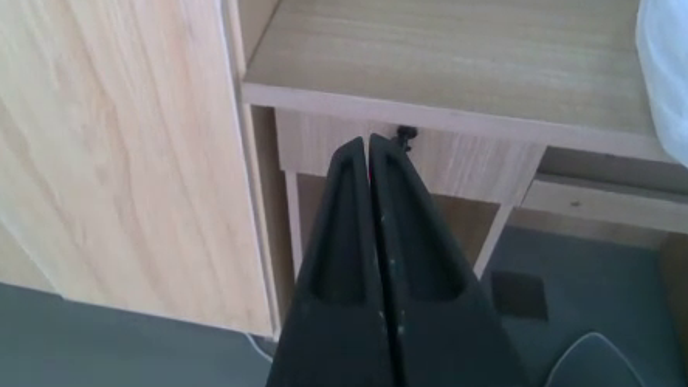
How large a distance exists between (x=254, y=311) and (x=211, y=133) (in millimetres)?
445

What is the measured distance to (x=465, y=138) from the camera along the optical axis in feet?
1.804

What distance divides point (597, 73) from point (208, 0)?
0.413 metres

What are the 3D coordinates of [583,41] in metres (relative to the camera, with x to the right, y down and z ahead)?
(0.276, -0.176, 0.589)

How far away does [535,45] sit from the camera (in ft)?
1.899

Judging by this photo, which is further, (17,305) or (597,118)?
(17,305)

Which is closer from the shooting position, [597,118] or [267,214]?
[597,118]

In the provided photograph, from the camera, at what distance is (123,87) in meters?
0.533

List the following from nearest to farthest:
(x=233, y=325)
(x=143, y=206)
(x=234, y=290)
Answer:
1. (x=143, y=206)
2. (x=234, y=290)
3. (x=233, y=325)

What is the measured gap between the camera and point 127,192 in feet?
2.228

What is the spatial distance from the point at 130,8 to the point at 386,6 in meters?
0.299

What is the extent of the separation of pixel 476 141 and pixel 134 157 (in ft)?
1.352

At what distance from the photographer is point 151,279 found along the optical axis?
2.850 ft

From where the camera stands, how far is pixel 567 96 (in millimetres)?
529

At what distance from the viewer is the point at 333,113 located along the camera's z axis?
1.711 ft

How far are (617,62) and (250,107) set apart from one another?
1.338ft

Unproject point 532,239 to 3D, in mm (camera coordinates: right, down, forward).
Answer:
(465, 114, 1277)

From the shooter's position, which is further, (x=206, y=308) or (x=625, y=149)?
(x=206, y=308)

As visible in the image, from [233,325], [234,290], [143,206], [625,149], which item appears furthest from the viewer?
[233,325]

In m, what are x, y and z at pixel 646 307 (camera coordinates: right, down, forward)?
(0.679, 0.256, 1.173)

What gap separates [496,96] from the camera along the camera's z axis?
52.3 centimetres

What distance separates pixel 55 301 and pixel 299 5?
83.6 cm

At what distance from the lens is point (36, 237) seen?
81.3cm
